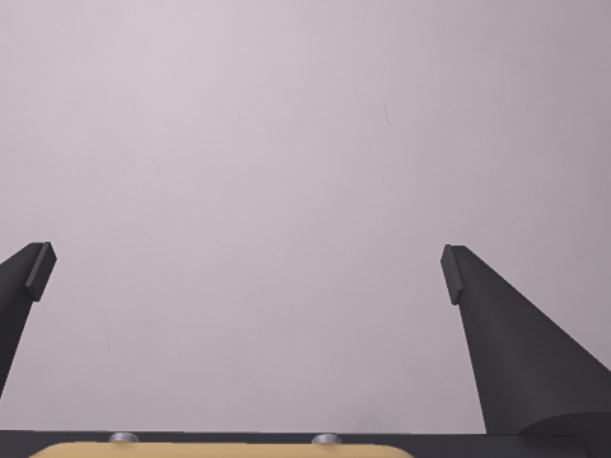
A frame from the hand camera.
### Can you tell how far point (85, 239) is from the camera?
40.1cm.

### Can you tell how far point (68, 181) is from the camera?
39.5cm.

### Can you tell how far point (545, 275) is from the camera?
40.4cm.

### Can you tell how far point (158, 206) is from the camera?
39.7cm.

